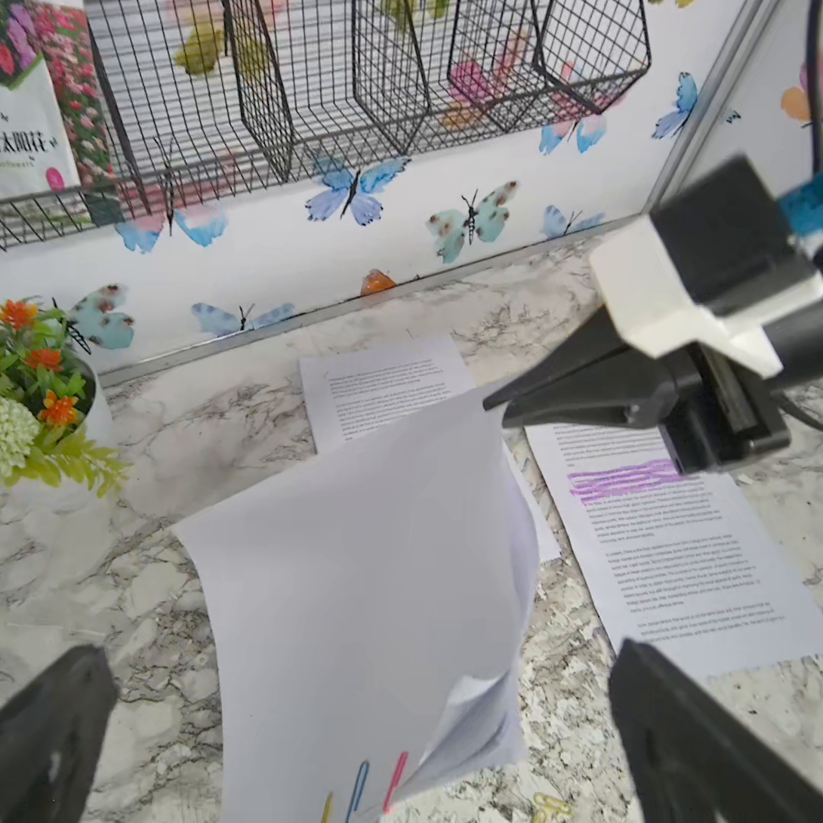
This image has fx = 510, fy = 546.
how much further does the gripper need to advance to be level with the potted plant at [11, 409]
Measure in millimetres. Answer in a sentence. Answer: The fingertips would draw even with the potted plant at [11, 409] after a forward move of 284 mm.
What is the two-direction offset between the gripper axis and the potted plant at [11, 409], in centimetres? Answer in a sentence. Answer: To center the potted plant at [11, 409] on the tool axis, the gripper moves 26.5 cm left and 11.2 cm down.
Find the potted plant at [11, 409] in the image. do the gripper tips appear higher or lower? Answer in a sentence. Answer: In the image, the gripper tips appear lower than the potted plant at [11, 409].
